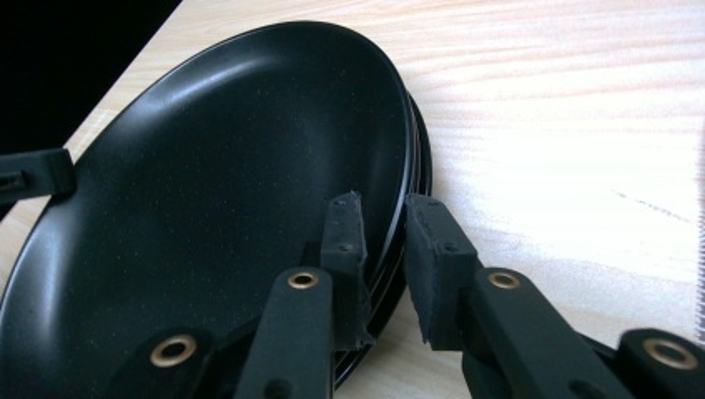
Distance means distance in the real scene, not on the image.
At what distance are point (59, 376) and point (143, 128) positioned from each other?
0.472 ft

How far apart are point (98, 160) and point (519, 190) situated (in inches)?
9.35

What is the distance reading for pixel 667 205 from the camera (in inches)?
4.84

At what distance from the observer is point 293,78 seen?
0.668 feet

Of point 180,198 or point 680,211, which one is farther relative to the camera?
point 180,198

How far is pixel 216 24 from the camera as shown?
1.147 feet

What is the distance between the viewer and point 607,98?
0.495 ft

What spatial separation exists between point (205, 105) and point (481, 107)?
0.17 m

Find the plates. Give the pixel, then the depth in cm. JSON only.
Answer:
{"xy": [216, 175], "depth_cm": 21.1}

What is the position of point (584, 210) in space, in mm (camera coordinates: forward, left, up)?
(133, -87, -4)

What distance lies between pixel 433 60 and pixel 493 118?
0.06 meters

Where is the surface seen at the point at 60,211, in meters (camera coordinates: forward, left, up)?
(0.211, 0.171, -0.007)

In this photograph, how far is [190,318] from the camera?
171 millimetres

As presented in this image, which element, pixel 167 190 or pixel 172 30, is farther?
pixel 172 30

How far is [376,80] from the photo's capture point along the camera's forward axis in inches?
5.99

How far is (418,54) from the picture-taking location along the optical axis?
21.2cm

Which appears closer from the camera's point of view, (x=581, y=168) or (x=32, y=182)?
(x=581, y=168)

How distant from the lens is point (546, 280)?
127 millimetres
